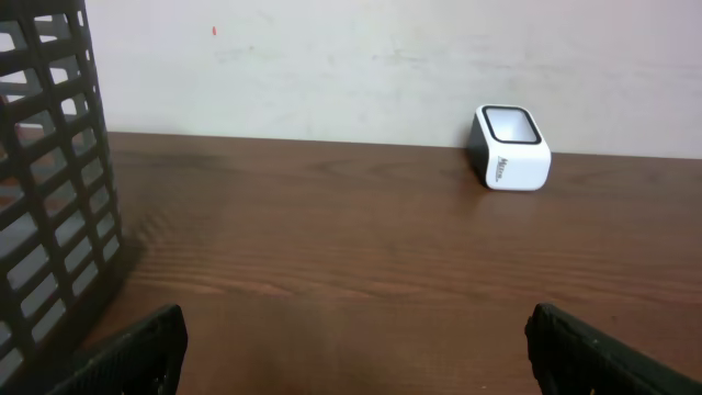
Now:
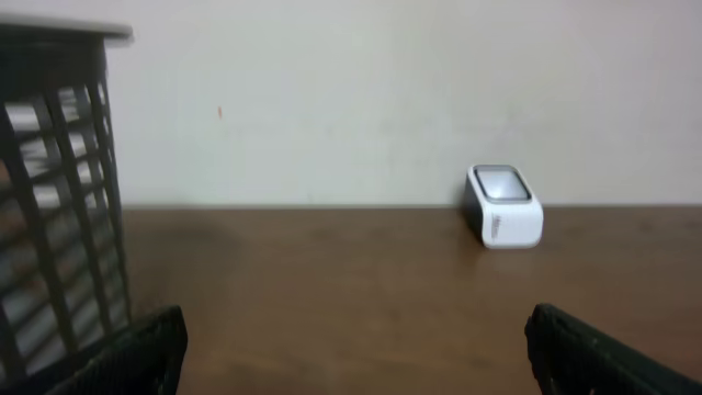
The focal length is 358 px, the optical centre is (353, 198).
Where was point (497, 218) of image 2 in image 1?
[503, 161]
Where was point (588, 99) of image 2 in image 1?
[613, 36]
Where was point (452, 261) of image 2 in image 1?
[453, 201]
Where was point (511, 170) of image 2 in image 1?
[522, 112]
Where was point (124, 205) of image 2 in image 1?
[110, 133]
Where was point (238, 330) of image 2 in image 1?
[232, 258]
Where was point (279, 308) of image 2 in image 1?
[274, 238]
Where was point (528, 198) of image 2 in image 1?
[537, 141]
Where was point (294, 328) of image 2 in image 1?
[289, 258]
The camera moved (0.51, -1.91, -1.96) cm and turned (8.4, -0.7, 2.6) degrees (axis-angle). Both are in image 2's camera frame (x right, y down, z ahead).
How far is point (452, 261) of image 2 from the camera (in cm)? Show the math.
Match in image 1: (453, 201)
Lens distortion: small
Without the rotation = (453, 201) rotated by (-8.4, 0.7, -2.6) degrees = (460, 249)
Shift in y = 249 − 261 = -12 px
Pixels from centre = 249 − 198 = 51 px
Depth = (focal length × move down − pixels from centre × move ahead) / shift = (358 × (-1.91) − 51 × (-1.96)) / (-12) = (-683.78 − (-99.96)) / (-12) = -583.82 / (-12) = 48.7 cm
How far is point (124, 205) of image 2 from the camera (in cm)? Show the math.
Match in image 1: (110, 133)
Lens distortion: small
Without the rotation = (110, 133) rotated by (-8.4, 0.7, -2.6) degrees = (118, 197)
Shift in y = 197 − 205 = -8 px, too small to triangulate
Depth by eye ≈ 63.3 cm
